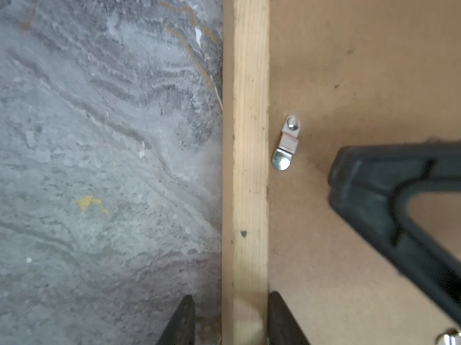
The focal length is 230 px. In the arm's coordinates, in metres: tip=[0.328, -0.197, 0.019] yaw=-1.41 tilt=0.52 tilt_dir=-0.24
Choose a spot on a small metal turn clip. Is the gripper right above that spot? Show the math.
Small metal turn clip: pixel (287, 147)
Going straight down, the gripper lands at: (228, 308)
Error right in the picture ≈ 0.025 m
Error up in the picture ≈ 0.063 m
Picture right, in the arm's axes = (cos(yaw), sin(yaw)) = (cos(-1.41), sin(-1.41)) = (0.160, -0.987)
Picture up, in the arm's axes = (-sin(yaw), cos(yaw)) = (0.987, 0.160)
Move = error right · picture right + error up · picture up = 0.025 · (0.160, -0.987) + 0.063 · (0.987, 0.160) = (0.066, -0.015) m
Goal = tip + move = (0.328, -0.197) + (0.066, -0.015) = (0.394, -0.212) m
Length of the move = √(0.066² + (-0.015)²) = 0.068 m
Lined up (within 0.02 m)? 0.068 ≥ 0.02, so no
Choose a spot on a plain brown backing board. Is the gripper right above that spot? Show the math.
Plain brown backing board: pixel (410, 56)
Going straight down, the gripper lands at: (228, 308)
Error right in the picture ≈ 0.090 m
Error up in the picture ≈ 0.107 m
Picture right, in the arm's axes = (cos(yaw), sin(yaw)) = (cos(-1.41), sin(-1.41)) = (0.160, -0.987)
Picture up, in the arm's axes = (-sin(yaw), cos(yaw)) = (0.987, 0.160)
Move = error right · picture right + error up · picture up = 0.090 · (0.160, -0.987) + 0.107 · (0.987, 0.160) = (0.120, -0.072) m
Goal = tip + move = (0.328, -0.197) + (0.120, -0.072) = (0.448, -0.269) m
Length of the move = √(0.120² + (-0.072)²) = 0.140 m
Lined up (within 0.02 m)? 0.140 ≥ 0.02, so no
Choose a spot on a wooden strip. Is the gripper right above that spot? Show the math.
Wooden strip: pixel (247, 21)
Going straight down, the gripper lands at: (228, 308)
Error right in the picture ≈ 0.005 m
Error up in the picture ≈ 0.105 m
Picture right, in the arm's axes = (cos(yaw), sin(yaw)) = (cos(-1.41), sin(-1.41)) = (0.160, -0.987)
Picture up, in the arm's axes = (-sin(yaw), cos(yaw)) = (0.987, 0.160)
Move = error right · picture right + error up · picture up = 0.005 · (0.160, -0.987) + 0.105 · (0.987, 0.160) = (0.104, 0.012) m
Goal = tip + move = (0.328, -0.197) + (0.104, 0.012) = (0.432, -0.185) m
Length of the move = √(0.104² + 0.012²) = 0.105 m
Lined up (within 0.02 m)? 0.105 ≥ 0.02, so no
